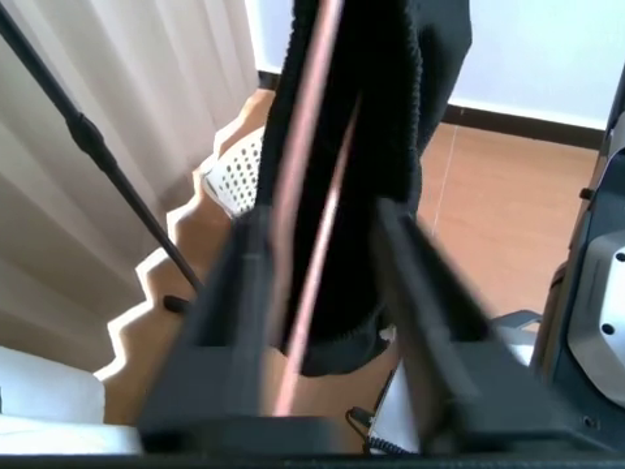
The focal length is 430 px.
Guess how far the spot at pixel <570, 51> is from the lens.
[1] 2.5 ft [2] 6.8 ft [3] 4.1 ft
3

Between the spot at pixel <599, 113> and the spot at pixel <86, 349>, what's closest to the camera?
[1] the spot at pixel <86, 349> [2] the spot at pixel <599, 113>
1

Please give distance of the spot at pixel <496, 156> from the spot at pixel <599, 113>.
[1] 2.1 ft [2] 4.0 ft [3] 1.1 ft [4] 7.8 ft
3

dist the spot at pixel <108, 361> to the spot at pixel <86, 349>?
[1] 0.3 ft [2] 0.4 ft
2

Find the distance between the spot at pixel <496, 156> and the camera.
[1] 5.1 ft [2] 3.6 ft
1

